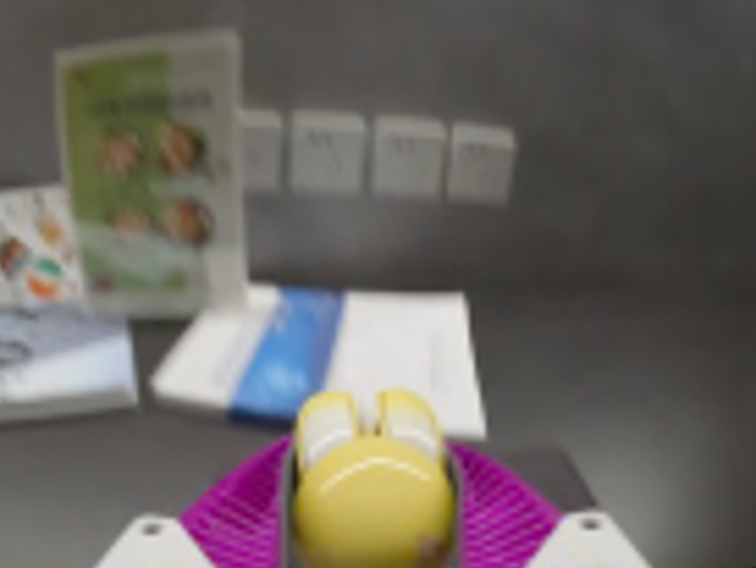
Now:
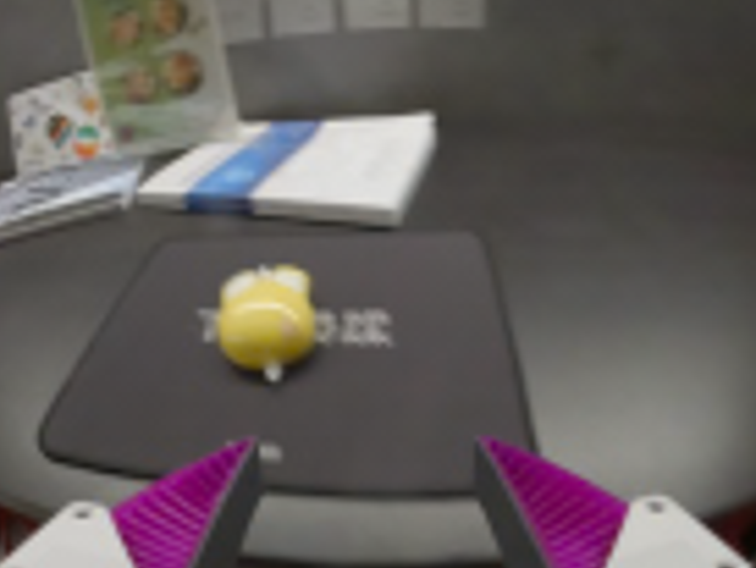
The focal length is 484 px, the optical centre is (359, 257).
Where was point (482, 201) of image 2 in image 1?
[538, 405]
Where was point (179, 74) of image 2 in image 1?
[182, 224]
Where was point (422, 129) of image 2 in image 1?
[461, 320]
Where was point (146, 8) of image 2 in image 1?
[151, 133]
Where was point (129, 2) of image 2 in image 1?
[130, 120]
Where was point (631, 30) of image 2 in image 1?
[631, 202]
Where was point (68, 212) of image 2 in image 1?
[57, 405]
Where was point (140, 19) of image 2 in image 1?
[142, 145]
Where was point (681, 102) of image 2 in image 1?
[660, 265]
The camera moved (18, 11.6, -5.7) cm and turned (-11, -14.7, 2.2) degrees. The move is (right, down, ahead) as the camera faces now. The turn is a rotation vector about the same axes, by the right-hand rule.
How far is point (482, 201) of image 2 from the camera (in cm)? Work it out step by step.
Match in image 1: (538, 405)
Lens distortion: too large to triangulate
Estimated depth ≈ 47.7 cm
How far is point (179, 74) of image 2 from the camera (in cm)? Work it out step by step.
Match in image 1: (182, 224)
Lens distortion: too large to triangulate
Estimated depth ≈ 59.0 cm
